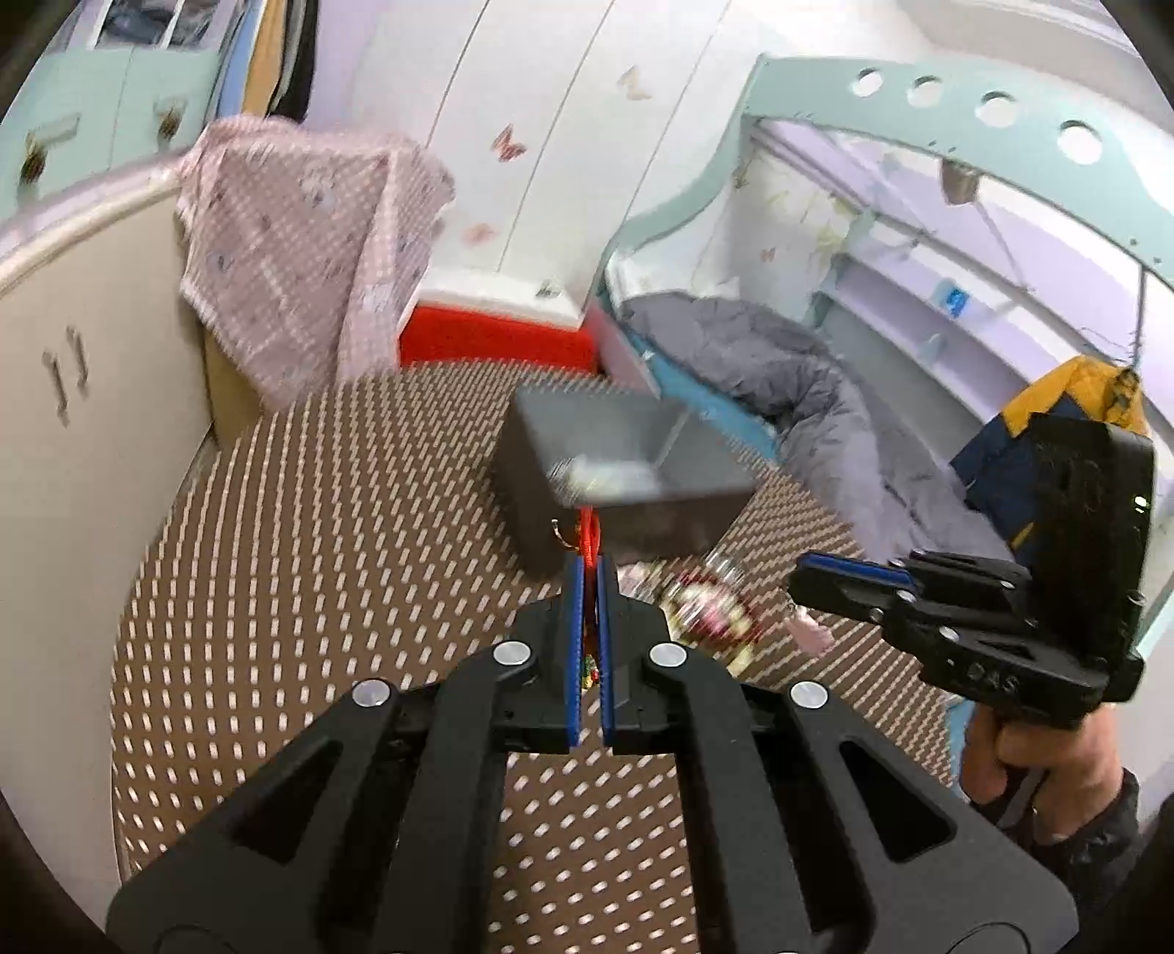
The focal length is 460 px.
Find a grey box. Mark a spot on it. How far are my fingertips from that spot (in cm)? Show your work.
Where the fingertips would meet: at (588, 572), depth ≈ 13.1 cm
Grey box: at (662, 481), depth ≈ 23.7 cm
Forward = object depth - fingertip depth = 23.7 - 13.1 = 10.6 cm
Right of the fingertips ≈ 3.9 cm
Down from the fingertips ≈ -2.0 cm
Total distance = √(forward² + right² + down²) = √(10.6² + 3.9² + (-2.0)²) = 11.5 cm
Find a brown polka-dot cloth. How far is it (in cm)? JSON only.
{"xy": [340, 548], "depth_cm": 20.8}
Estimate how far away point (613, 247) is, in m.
1.614
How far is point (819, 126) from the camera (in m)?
0.996
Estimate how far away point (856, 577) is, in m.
0.153
